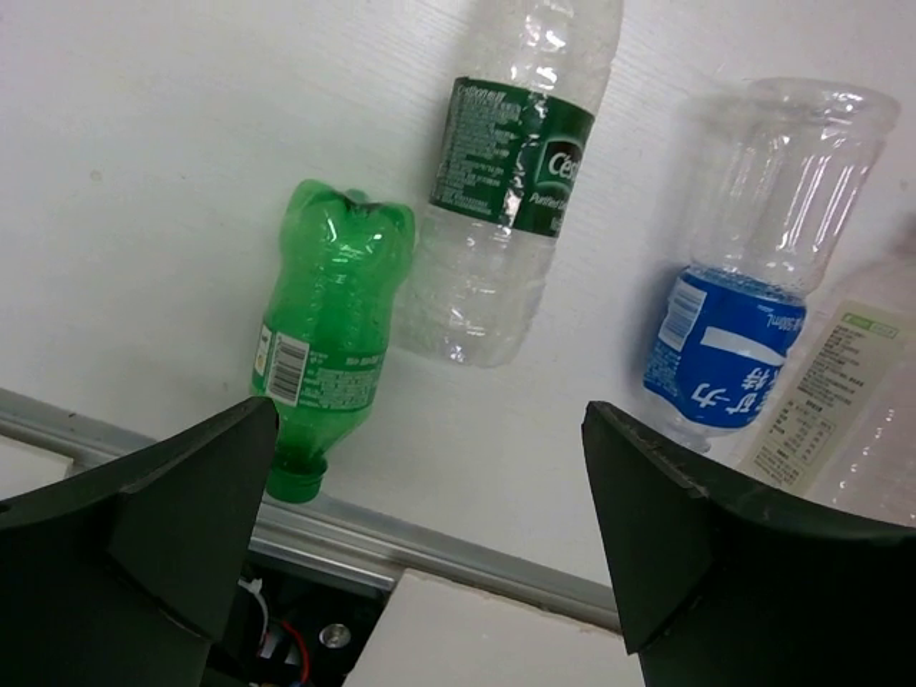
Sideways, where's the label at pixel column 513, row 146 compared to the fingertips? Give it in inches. right by 1.2
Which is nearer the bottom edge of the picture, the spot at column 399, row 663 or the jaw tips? the spot at column 399, row 663
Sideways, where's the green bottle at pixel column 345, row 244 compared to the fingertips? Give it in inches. left by 1.4
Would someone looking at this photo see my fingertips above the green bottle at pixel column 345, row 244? no
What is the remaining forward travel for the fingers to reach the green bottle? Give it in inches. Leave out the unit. 3.8
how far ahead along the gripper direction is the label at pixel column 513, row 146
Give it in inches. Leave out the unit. 4.9
